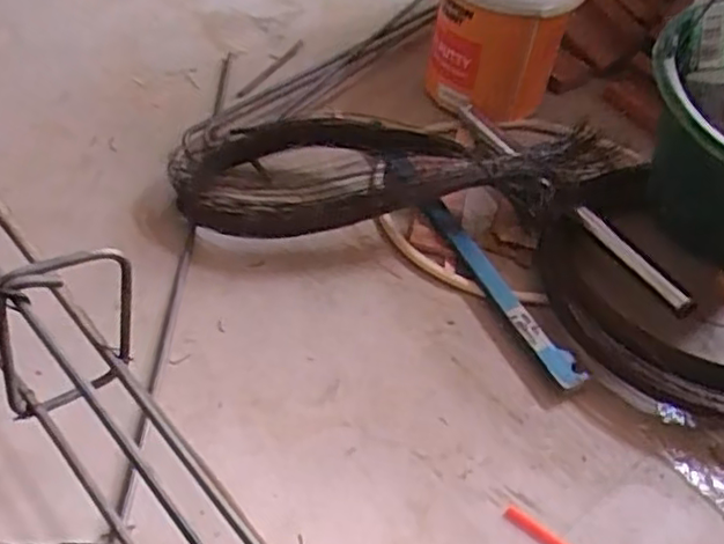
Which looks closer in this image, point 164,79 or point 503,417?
point 503,417

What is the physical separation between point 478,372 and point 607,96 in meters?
0.497

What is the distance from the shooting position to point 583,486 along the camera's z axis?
596 mm

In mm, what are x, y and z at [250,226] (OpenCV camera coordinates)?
(-107, -44, 700)

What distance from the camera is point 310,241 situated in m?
0.714

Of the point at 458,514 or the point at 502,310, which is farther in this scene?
the point at 502,310

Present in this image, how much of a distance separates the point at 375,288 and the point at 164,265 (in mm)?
206

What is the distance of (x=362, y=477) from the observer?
590 mm

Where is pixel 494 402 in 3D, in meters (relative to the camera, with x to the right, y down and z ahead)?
(0.115, 0.113, 0.631)

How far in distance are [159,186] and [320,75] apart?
0.247 metres

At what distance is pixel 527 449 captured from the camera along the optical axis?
61.2cm

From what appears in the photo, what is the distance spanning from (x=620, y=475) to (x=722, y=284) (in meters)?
0.190

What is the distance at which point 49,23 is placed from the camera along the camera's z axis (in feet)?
3.359

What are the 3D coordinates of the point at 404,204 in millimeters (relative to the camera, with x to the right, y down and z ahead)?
(41, -66, 713)

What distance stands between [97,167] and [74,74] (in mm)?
215

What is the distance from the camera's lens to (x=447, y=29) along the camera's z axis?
2.753ft

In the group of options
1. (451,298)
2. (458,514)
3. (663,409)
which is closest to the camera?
(458,514)

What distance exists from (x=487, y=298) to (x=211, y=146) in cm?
34.0

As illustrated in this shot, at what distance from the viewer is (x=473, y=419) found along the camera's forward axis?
0.620 m

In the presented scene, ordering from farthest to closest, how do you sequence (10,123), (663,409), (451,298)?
(10,123) → (451,298) → (663,409)

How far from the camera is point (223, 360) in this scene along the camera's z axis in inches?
25.34

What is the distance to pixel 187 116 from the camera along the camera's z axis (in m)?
0.824

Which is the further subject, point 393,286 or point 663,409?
point 393,286
